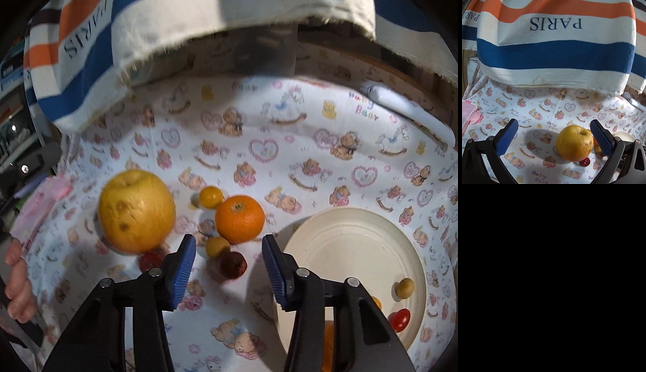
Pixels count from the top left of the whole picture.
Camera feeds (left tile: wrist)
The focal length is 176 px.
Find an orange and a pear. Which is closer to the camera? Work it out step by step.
Orange: pixel (239, 219), depth ≈ 16.0 cm
Pear: pixel (137, 210), depth ≈ 13.6 cm
Depths: 13.6 < 16.0
Closer to the camera: pear
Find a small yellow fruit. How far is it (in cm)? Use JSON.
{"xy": [218, 246], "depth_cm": 16.0}
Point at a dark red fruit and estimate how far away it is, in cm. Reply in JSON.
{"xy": [232, 265], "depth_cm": 14.3}
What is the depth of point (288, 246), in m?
0.143
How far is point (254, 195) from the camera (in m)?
0.229
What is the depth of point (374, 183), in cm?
16.4
